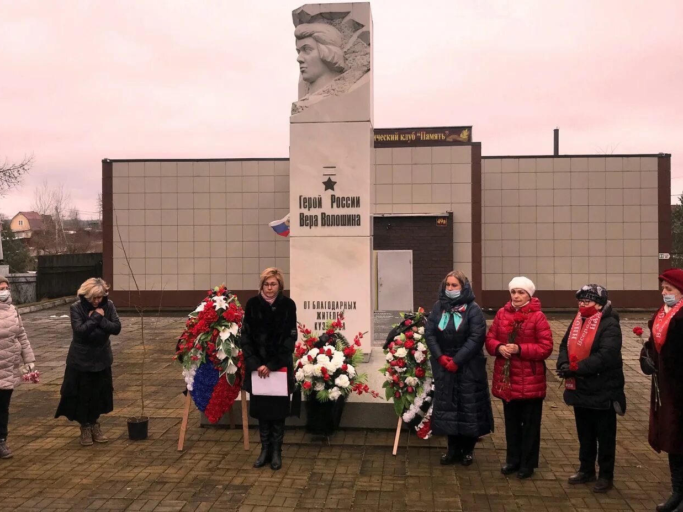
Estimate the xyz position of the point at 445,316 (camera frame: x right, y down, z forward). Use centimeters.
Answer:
(87, 51, 565)

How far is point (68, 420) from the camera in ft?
22.3

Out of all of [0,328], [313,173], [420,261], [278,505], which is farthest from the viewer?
[420,261]

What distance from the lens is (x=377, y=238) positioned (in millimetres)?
18074

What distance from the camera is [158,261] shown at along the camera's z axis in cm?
1986

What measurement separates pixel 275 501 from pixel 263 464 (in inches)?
33.6

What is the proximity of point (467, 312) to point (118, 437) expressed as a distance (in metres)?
3.70

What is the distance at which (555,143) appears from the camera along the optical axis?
2929cm

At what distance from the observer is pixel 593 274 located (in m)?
19.4

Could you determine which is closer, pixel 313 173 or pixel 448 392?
pixel 448 392

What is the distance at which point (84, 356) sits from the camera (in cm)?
613

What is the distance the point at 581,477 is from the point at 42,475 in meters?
4.32

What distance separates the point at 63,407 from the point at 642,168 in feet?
58.0

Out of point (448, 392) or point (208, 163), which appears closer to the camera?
point (448, 392)

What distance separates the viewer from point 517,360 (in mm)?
5346

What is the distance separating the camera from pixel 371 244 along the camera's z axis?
306 inches

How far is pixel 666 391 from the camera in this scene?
4679 mm

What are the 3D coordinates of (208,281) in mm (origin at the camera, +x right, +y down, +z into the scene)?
(-3969, 751, 19909)

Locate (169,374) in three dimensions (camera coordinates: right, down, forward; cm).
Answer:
(-268, 185, 1033)

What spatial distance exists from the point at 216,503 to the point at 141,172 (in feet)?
54.4

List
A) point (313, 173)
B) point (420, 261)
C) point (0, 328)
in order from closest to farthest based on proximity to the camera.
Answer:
point (0, 328) < point (313, 173) < point (420, 261)

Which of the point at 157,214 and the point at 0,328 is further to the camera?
the point at 157,214

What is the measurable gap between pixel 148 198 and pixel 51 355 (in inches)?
338
